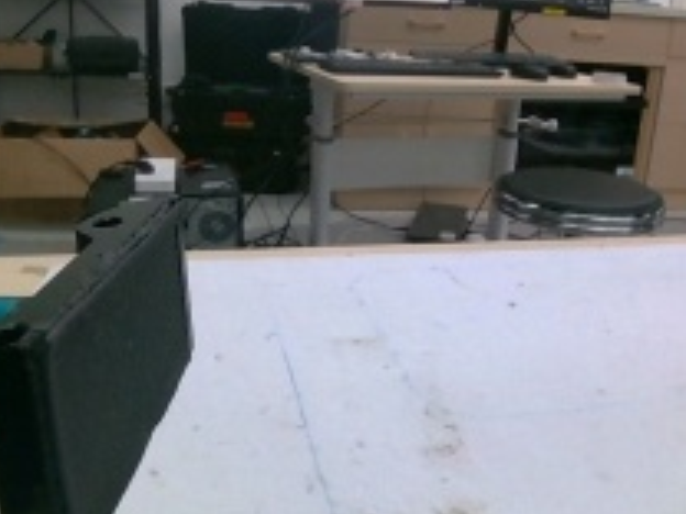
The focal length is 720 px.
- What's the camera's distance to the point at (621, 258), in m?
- approximately 0.523 m
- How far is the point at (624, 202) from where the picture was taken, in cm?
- approximately 125.6 cm
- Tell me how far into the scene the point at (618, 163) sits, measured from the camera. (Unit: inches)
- approximately 115.9 in
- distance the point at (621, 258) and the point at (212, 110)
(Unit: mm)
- approximately 2476 mm
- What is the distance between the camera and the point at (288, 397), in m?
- approximately 0.331 m
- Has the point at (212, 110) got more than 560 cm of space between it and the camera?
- no
